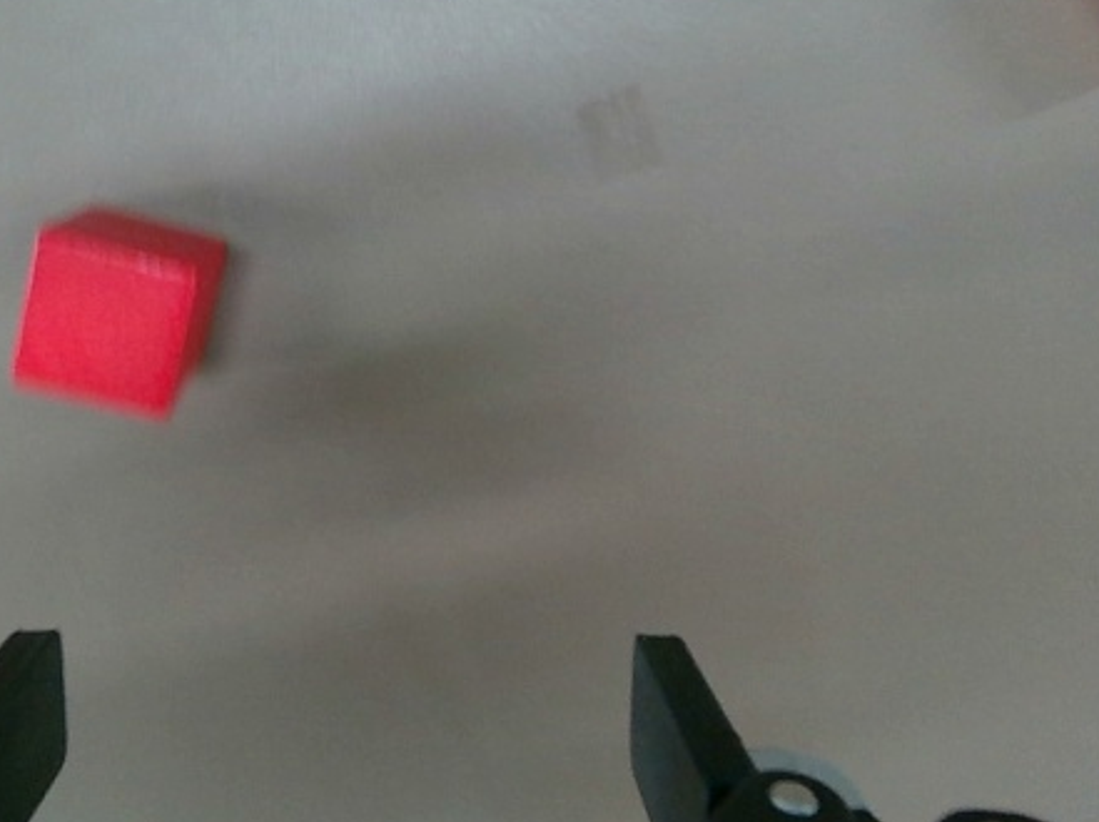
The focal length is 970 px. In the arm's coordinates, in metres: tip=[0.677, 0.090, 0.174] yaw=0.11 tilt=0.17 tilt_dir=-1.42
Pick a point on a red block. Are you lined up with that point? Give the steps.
Red block: at (123, 287)
Where the gripper would land: (378, 334)
Offset right in the image ≈ -0.074 m
Offset up in the image ≈ 0.031 m
Image right, in the arm's axes = (cos(yaw), sin(yaw)) = (cos(0.11), sin(0.11)) = (0.994, 0.110)
Image up, in the arm's axes = (-sin(yaw), cos(yaw)) = (-0.110, 0.994)
Move = offset right · image right + offset up · image up = -0.074 · (0.994, 0.110) + 0.031 · (-0.110, 0.994) = (-0.077, 0.023) m
Target = tip + move = (0.677, 0.090) + (-0.077, 0.023) = (0.600, 0.113) m
Distance to move = √((-0.077)² + 0.023²) = 0.080 m
Lined up (within 0.02 m)? 0.080 ≥ 0.02, so no
